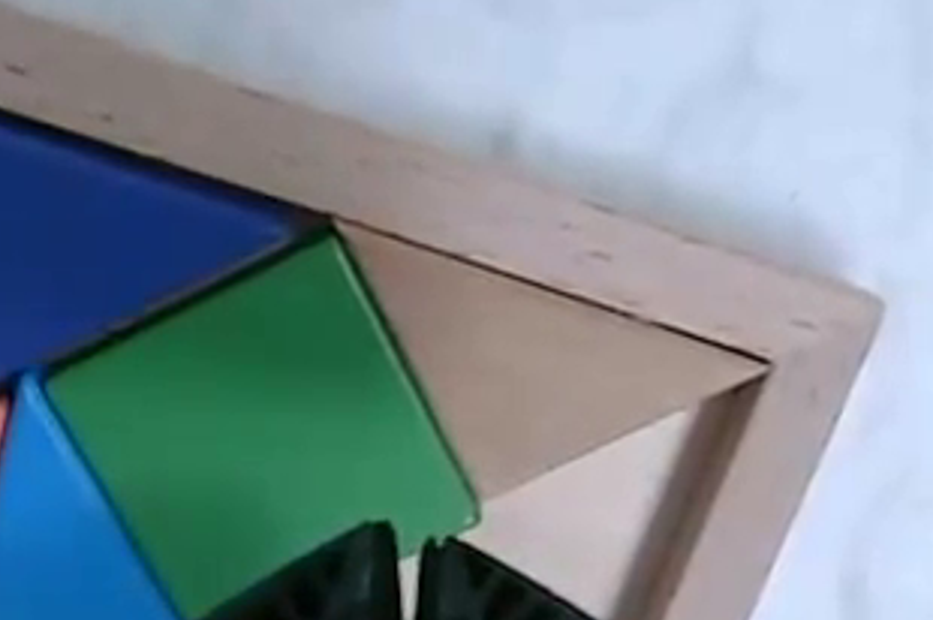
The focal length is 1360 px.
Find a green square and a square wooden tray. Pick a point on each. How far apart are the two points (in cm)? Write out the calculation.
Green square: at (254, 425), depth ≈ 15.1 cm
Square wooden tray: at (633, 383), depth ≈ 15.2 cm
Offset in the image plane ≈ 4.2 cm
Depth offset = 15.2 - 15.1 = 0.1 cm
Total distance = √(offset in the image plane² + depth offset²) = √(4.2² + 0.1²) = 4.2 cm
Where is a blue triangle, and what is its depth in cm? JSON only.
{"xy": [67, 606], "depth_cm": 15.6}
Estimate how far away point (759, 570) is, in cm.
15.7
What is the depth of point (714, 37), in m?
0.152
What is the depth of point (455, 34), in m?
0.152
